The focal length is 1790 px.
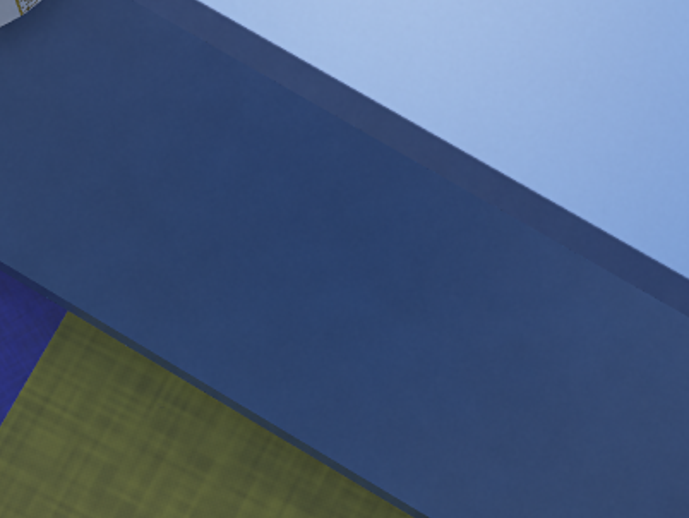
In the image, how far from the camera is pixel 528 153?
25.3cm

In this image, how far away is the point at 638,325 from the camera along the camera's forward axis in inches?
20.83

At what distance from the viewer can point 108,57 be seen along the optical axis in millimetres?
552

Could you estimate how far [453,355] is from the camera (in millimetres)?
525

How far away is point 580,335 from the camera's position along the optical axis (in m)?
0.528

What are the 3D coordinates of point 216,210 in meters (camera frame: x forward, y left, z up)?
(0.538, 0.038, 0.015)

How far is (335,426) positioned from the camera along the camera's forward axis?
0.519 metres

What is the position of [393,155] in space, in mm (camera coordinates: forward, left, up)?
(544, -15, 31)

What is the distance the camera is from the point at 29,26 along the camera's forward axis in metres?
0.555

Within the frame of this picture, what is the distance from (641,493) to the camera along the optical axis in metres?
0.514

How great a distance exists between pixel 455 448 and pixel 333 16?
0.904 feet

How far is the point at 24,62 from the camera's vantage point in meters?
0.551

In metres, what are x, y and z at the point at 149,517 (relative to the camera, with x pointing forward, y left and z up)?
(0.524, 0.057, -0.075)
